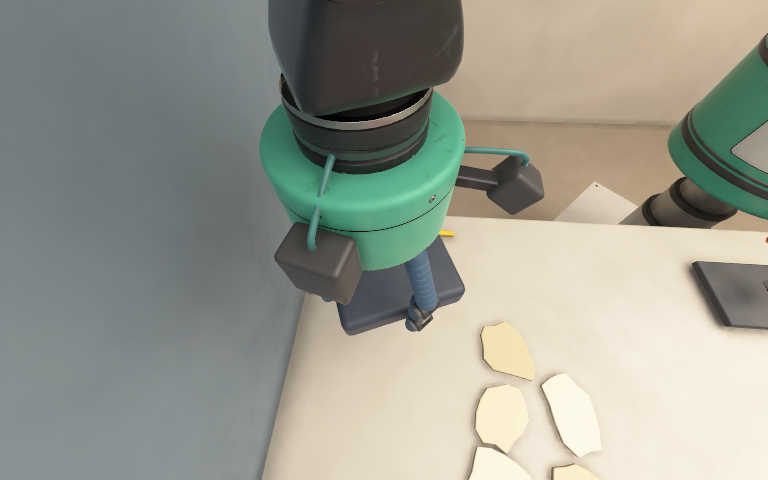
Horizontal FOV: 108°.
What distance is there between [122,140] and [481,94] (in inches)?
78.00

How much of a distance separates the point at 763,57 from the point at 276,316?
93.2 cm

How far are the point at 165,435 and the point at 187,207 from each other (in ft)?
0.543

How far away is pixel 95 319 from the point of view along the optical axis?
0.150 metres

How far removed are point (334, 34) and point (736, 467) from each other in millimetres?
632

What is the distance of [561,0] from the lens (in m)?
1.343

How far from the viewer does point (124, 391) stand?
0.552 ft

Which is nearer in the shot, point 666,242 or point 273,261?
point 273,261

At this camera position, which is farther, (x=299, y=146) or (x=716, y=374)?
(x=716, y=374)

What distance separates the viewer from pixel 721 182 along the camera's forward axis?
57.2cm

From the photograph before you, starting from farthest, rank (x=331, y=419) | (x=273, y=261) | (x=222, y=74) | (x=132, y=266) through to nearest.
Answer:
(x=331, y=419) > (x=273, y=261) > (x=222, y=74) > (x=132, y=266)

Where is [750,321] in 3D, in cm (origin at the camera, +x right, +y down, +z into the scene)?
(55.6, 12.4, 42.3)

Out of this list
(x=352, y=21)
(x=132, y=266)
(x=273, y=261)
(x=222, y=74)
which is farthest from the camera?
(x=273, y=261)

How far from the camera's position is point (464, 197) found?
157.6cm

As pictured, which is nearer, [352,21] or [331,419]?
[352,21]

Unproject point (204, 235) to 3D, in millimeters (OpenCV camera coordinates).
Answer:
(-147, -4, 229)

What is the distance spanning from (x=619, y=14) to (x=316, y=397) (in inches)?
81.57

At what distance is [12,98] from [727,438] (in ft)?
2.380

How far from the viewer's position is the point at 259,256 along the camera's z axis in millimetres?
320

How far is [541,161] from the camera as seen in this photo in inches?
67.11

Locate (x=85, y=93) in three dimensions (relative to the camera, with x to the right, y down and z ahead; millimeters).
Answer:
(-149, -73, 139)

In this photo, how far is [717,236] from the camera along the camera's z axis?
0.520 m

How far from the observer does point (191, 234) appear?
0.704 feet
